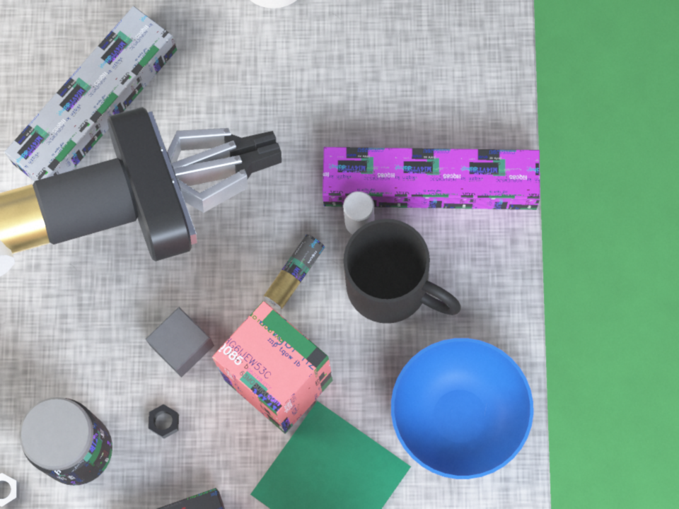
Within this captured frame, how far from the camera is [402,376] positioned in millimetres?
1484

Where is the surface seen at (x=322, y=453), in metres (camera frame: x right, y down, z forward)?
(-0.015, 0.178, 1.515)

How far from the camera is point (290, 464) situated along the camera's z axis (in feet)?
4.96

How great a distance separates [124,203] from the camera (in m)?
1.43

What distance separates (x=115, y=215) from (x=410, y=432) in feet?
1.06

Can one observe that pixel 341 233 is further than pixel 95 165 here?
Yes

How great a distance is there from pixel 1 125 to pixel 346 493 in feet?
1.57

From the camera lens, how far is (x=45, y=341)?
5.088 feet

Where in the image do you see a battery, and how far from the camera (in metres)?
(294, 271), 1.539 metres

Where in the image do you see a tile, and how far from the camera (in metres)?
(330,468), 1.511 metres

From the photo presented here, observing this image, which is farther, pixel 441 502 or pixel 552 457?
pixel 552 457

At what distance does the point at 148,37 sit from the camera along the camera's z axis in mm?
1579

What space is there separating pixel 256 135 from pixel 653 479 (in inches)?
45.22

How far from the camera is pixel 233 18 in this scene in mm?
1625

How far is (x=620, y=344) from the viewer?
245.9cm

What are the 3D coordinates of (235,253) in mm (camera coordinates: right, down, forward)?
(-96, -1, 1566)

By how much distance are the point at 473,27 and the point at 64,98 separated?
0.39 metres

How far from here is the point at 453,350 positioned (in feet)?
4.94

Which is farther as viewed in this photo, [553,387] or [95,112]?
[553,387]
